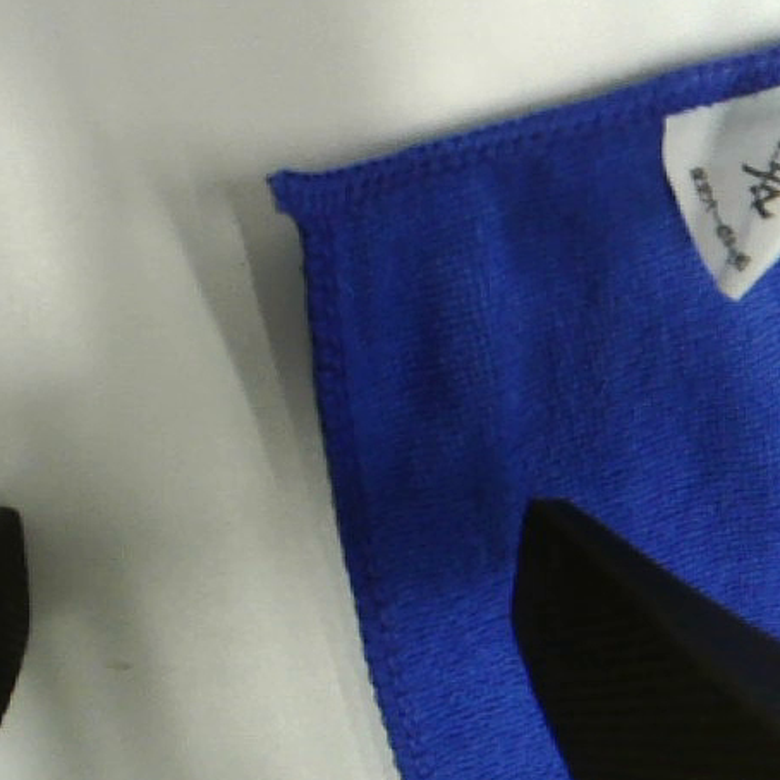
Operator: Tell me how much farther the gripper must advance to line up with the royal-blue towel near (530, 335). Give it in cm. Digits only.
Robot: 2.2
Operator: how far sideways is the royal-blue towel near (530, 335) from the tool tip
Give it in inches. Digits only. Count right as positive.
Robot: 1.6
